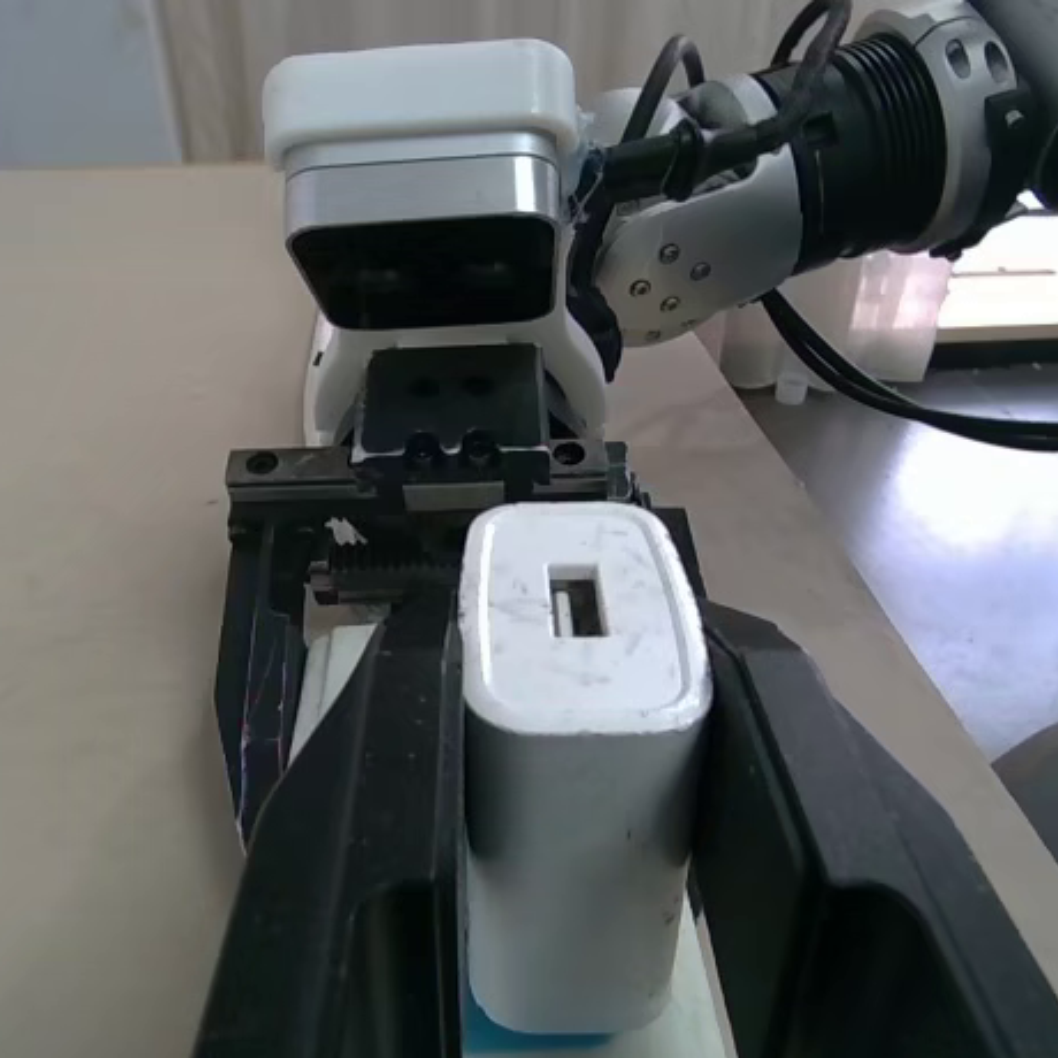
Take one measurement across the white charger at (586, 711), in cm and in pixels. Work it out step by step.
Physical span ≈ 5.7 cm
Edges: (581, 502), (595, 1033)
Apparent span = √((595 - 581)² + (1033 - 502)²) = 531 px
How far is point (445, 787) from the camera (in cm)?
6.4
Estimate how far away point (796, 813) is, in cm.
6.3
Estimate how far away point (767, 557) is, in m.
0.256
